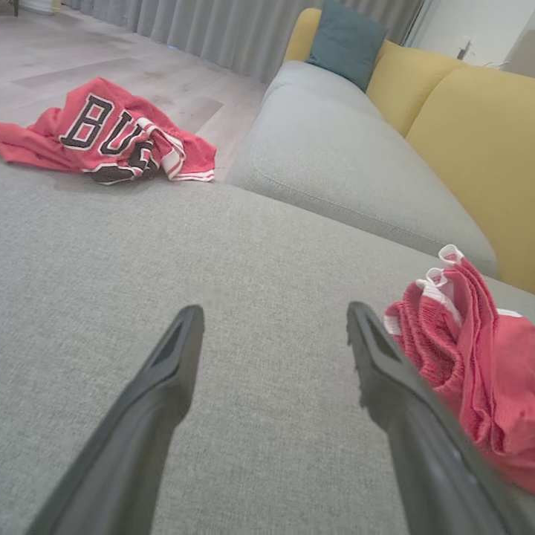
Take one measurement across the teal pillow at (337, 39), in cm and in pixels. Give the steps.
Physical size ≈ 42.6 cm
Endpoints: (317, 29), (374, 58)
Size in the image = √((374 - 317)² + (58 - 29)²) = 64 px
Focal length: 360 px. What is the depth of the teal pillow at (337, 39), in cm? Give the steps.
Distance from the camera = focal length · physical size / size in the image = 360 · 42.6 / 64 = 239.6 cm
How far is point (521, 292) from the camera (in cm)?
49.6
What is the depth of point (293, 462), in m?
0.197
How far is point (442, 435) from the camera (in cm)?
6.4
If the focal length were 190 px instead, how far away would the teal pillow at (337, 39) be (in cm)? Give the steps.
Distance from the camera = focal length · physical size / size in the image = 190 · 42.6 / 64 = 126.5 cm
